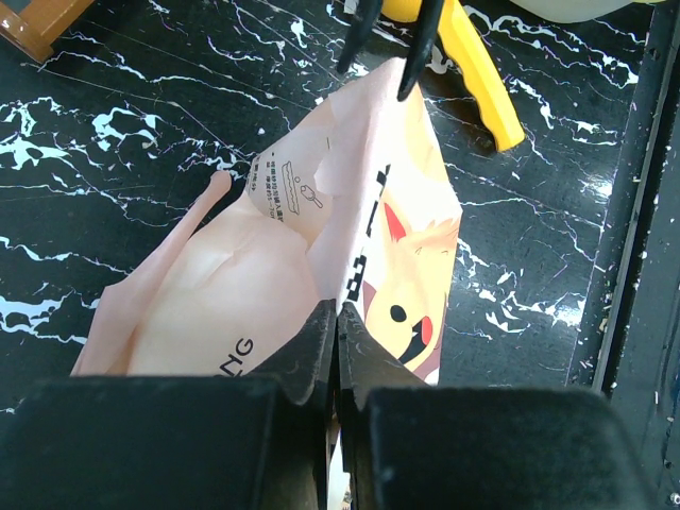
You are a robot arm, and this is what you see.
For this image, determine the depth of the spot at pixel (512,466). I need it in cm. Leave out the unit.
Answer:
3
For the log: distance between the spot at pixel (336,232) and the spot at pixel (571,418), in cm? Leave out the unit.
Answer:
11
Can you tell how far the spot at pixel (336,232) is from the camera, in cm? Leave out the unit.
Answer:
14
What's nearer the camera in this picture, the spot at pixel (515,486) or the spot at pixel (442,366)?
Answer:
spot at pixel (515,486)
Assess if the spot at pixel (225,75) is at a larger distance from the camera than the spot at pixel (571,418).
Answer:
Yes
